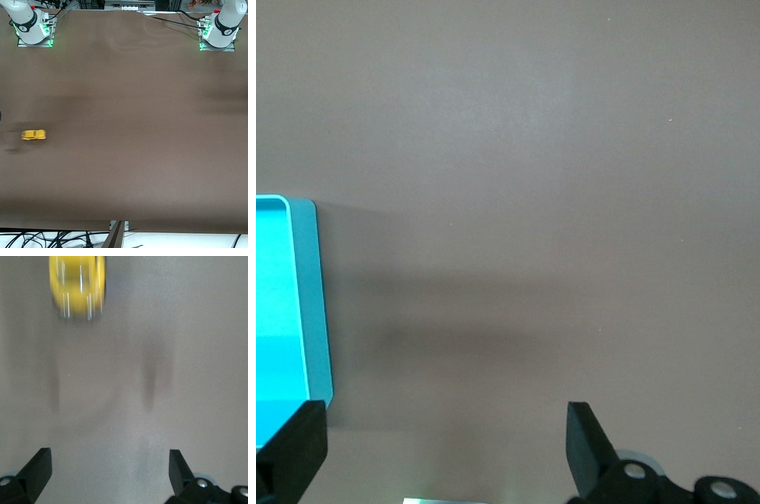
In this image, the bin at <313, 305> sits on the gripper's left.
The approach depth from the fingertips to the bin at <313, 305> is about 36.9cm.
